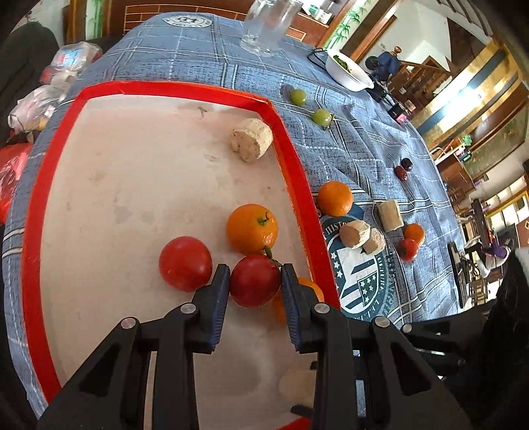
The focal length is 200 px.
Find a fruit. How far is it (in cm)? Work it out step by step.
Pixel: (252, 229)
Edges: (226, 229), (278, 229)
Size in pixels = 278 - 226 = 52 px
Physical size ≈ 3.4 cm
Distance = focal length × physical size / size in pixels = 200 × 3.4 / 52 = 13.1 cm
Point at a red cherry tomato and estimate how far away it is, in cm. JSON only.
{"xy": [184, 263], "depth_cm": 10.4}
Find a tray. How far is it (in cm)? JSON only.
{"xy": [140, 167], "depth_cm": 14.0}
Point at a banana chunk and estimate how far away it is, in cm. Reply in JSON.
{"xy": [252, 138], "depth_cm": 15.8}
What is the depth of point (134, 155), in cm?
14.1
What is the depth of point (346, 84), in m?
0.38
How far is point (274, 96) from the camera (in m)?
0.26
